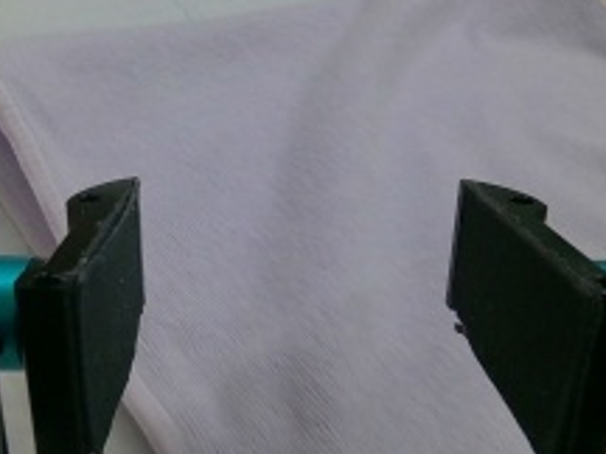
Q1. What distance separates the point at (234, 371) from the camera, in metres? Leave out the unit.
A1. 0.161

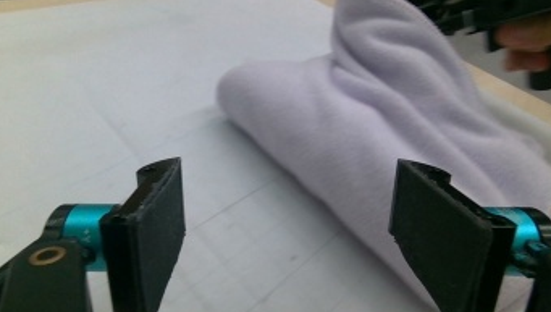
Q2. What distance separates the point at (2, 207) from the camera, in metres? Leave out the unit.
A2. 0.156

